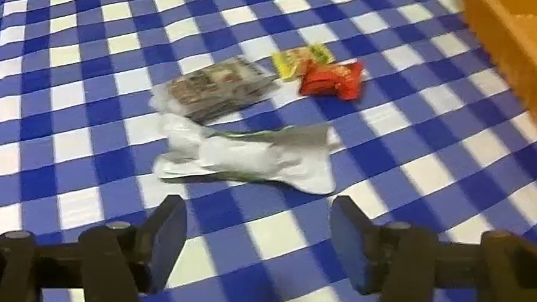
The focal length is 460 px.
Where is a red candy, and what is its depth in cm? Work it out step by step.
Pixel: (331, 79)
Endpoints: (300, 80), (363, 80)
Apparent size = 363 - 300 = 63 px
True size ≈ 4.6 cm
Distance = focal length × true size / apparent size = 460 × 4.6 / 63 = 33.6 cm
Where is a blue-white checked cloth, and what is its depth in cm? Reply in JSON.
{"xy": [87, 72], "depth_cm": 36.7}
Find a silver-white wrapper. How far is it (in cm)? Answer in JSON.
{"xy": [247, 156], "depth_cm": 28.3}
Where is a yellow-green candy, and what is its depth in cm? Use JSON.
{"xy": [301, 60], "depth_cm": 35.9}
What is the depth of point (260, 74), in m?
0.341
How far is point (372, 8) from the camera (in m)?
0.438
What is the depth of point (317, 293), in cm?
23.2
